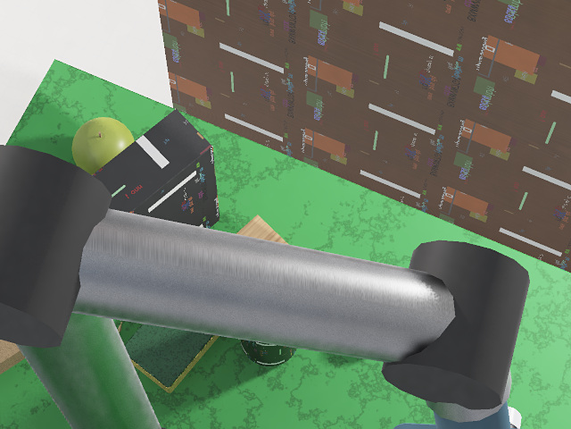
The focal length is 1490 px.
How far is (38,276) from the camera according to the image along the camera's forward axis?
34.12 inches

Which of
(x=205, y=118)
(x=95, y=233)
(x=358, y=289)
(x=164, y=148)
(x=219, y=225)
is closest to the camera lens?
(x=95, y=233)

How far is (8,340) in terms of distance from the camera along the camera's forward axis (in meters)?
0.929

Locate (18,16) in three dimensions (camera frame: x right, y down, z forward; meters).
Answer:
(-0.472, -0.349, 2.628)

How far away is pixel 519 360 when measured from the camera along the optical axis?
5.456ft

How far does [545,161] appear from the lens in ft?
6.779

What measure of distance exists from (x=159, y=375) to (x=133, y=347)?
4.4 cm

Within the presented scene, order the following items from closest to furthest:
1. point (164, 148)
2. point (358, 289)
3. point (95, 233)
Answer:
1. point (95, 233)
2. point (358, 289)
3. point (164, 148)

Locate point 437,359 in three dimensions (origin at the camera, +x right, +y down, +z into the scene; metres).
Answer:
(0.105, 0.100, 1.027)

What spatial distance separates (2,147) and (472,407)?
15.96 inches

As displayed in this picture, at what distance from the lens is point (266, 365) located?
164.9cm

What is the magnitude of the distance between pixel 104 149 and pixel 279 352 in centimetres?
30.8

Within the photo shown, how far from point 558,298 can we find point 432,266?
0.663 m

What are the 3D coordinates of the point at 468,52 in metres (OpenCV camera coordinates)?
(0.233, -0.206, 1.893)

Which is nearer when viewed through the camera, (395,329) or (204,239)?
(204,239)

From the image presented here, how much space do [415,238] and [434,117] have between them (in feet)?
1.362

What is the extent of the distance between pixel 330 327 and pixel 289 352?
64.5cm

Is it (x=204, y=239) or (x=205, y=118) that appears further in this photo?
(x=205, y=118)

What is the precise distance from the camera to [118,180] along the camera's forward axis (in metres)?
1.518

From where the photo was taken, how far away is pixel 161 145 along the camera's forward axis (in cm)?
153.3

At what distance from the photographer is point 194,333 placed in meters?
1.640

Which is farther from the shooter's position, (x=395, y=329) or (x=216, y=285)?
(x=395, y=329)

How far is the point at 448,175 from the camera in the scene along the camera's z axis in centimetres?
224.3
